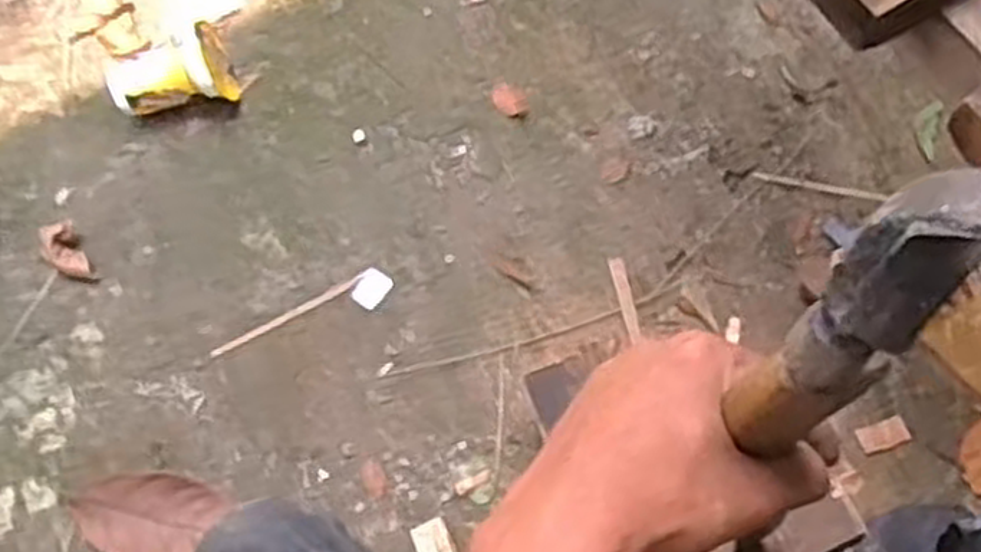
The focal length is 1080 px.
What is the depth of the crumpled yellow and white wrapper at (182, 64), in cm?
93.4
